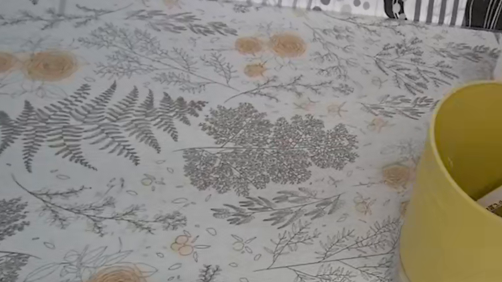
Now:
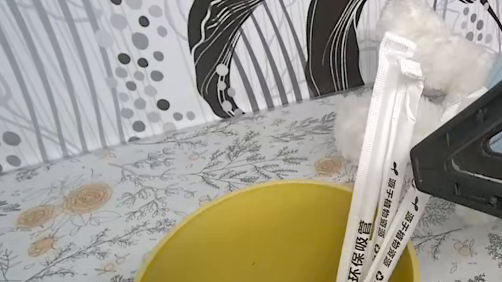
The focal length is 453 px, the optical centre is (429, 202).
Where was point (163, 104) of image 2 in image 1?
out of view
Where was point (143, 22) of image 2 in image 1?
out of view
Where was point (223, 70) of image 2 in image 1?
out of view
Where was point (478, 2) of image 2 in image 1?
out of view
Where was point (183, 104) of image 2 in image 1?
out of view
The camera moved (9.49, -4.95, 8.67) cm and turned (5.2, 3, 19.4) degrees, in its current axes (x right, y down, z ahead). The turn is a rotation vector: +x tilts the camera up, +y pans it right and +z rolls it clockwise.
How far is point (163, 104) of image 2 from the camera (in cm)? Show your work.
Match in image 1: out of view, so can't triangulate
Depth by eye ≈ 50.8 cm
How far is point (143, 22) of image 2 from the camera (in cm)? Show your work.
Match in image 1: out of view, so can't triangulate
Depth by eye ≈ 45.6 cm
